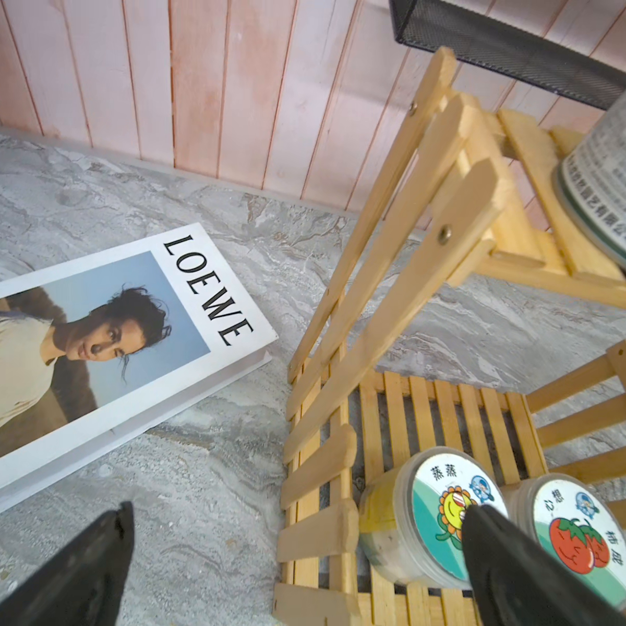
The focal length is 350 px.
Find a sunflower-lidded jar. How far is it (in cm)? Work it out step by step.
Position in the image: (412, 507)
Edges: (395, 583), (461, 451)
Size in pixels = sqrt((461 - 395)^2 + (583 - 451)^2) = 148 px
Actual size: about 10.6 cm
Depth = focal length * actual size / size in pixels = 350 * 10.6 / 148 = 25.1 cm
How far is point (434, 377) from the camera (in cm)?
41.9
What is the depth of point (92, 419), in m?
0.274
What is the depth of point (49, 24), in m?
0.411
